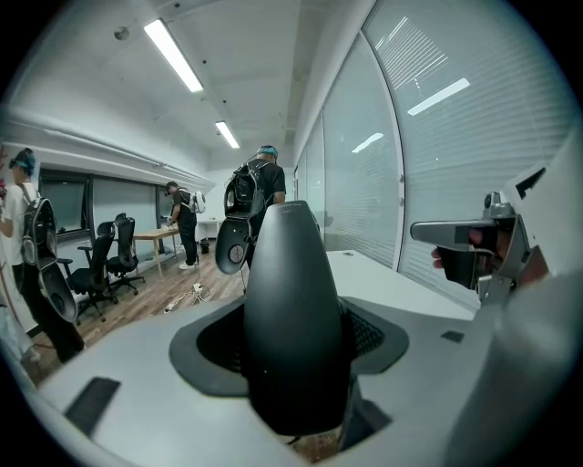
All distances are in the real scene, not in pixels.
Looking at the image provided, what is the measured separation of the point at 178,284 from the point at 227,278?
2.571 ft

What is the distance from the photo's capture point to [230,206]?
1.089 metres

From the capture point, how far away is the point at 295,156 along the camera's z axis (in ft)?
13.625

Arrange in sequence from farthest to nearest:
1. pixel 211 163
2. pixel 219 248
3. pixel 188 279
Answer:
pixel 211 163, pixel 188 279, pixel 219 248

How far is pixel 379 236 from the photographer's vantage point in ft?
2.244

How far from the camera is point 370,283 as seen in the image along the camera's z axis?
0.477 meters

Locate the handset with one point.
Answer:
(291, 329)

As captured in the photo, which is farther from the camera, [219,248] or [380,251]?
[219,248]

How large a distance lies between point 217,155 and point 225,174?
82.5 cm

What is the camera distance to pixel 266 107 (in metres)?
2.573

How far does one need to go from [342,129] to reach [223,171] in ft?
15.087

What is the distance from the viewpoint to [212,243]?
4.093 metres

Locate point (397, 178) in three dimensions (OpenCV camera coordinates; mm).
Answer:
(497, -251, 531)

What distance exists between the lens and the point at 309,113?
6.863 feet

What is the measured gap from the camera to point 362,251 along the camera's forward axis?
2.792 ft

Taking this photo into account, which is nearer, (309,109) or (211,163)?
(309,109)

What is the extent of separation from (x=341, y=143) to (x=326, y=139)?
0.463 m

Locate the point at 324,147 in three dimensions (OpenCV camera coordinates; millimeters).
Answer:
(404, -1043, 1524)
